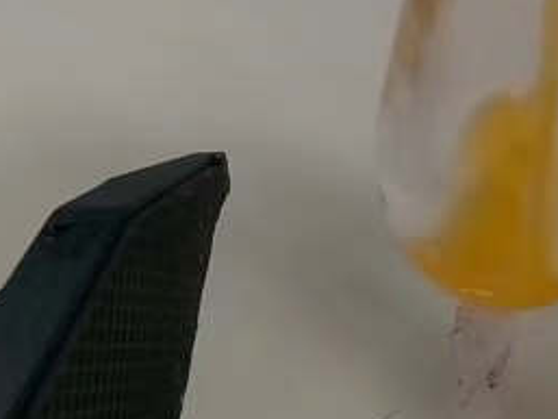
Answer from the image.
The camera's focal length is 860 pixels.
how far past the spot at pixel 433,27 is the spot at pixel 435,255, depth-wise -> Depth difference is 0.029 m.
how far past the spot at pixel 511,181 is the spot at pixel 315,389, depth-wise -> Depth difference is 0.115 m.
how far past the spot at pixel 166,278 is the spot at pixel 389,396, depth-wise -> Depth difference is 0.218 m.
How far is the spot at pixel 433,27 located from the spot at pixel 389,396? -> Approximately 0.158 m.
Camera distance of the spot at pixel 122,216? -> Close to 0.082 m.
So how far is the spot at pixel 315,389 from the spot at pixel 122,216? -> I'd say 0.238 m.
